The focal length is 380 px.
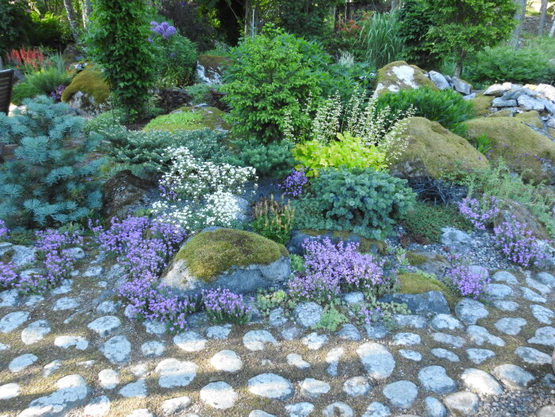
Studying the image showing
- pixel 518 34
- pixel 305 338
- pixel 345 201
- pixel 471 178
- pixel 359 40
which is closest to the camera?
pixel 305 338

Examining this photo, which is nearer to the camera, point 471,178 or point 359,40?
point 471,178

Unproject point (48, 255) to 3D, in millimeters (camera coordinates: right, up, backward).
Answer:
(-2391, -489, -3934)

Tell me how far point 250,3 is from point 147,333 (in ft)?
54.3

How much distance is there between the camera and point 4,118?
167 inches

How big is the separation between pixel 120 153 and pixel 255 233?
2.48 meters

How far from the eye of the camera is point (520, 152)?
22.3ft

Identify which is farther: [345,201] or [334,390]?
[345,201]

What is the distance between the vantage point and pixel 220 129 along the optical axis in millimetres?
7520

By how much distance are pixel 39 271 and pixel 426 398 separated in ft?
12.5

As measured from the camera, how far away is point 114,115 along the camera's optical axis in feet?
28.0

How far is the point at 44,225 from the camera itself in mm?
4520

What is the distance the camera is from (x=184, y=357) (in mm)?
2980

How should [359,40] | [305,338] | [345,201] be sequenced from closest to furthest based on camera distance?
[305,338] → [345,201] → [359,40]

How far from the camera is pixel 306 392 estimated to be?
8.84ft

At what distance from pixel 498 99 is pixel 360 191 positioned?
7631mm

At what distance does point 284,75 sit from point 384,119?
211 cm

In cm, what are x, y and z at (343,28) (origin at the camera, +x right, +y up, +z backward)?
(270, 730, -1533)

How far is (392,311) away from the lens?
11.8ft

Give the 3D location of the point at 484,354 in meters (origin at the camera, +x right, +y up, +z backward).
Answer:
(1.69, -1.19, -3.07)

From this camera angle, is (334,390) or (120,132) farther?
(120,132)

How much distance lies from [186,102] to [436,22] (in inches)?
315

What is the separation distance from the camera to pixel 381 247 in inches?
174
